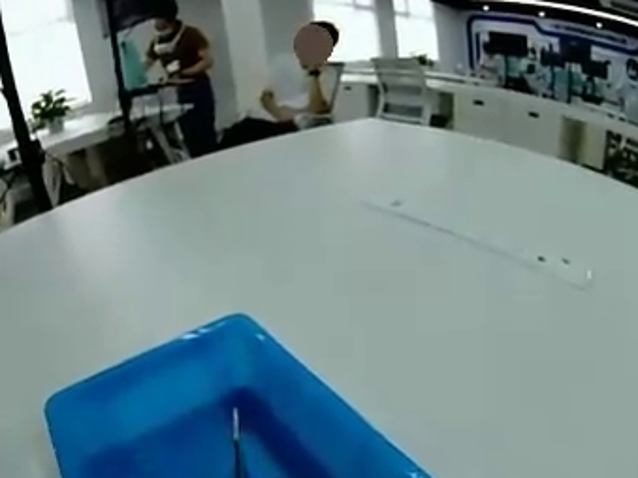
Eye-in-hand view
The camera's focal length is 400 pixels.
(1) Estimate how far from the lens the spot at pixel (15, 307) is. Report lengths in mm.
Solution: ~320 mm
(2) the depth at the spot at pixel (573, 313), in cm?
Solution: ~29.8 cm
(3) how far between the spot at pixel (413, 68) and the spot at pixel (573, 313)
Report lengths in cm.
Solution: ~258.8 cm
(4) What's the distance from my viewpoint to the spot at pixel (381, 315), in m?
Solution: ~0.303 m
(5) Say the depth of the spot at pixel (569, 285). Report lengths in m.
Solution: ~0.337 m
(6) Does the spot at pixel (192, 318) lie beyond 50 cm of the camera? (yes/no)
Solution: No
